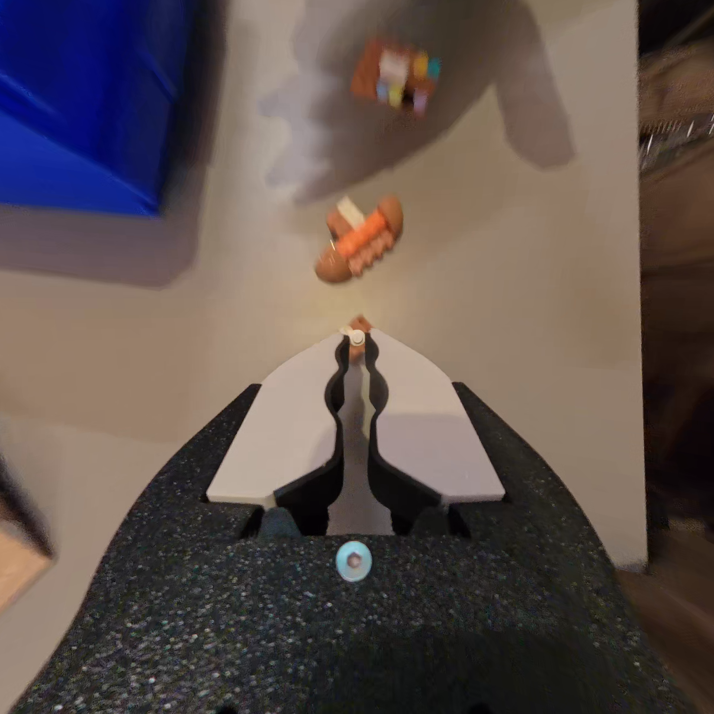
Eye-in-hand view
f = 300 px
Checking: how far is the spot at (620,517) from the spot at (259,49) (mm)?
Between the spot at (620,517) and the spot at (259,49), the distance is 355 mm.
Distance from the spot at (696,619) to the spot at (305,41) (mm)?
Taking depth into account, the spot at (305,41) and the spot at (696,619) are 383 mm apart.
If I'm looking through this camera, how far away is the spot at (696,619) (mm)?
Along the camera's viewing axis, the spot at (696,619) is 140 mm out.
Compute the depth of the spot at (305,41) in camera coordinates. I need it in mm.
From where the picture was taken, the spot at (305,41) is about 194 mm away.
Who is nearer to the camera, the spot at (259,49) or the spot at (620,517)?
Between the spot at (620,517) and the spot at (259,49), the nearer to the camera turns out to be the spot at (620,517).
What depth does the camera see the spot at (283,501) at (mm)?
The camera is separated from the spot at (283,501) by 65 mm.
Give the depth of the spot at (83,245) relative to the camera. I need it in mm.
The photo places the spot at (83,245) at a depth of 188 mm.
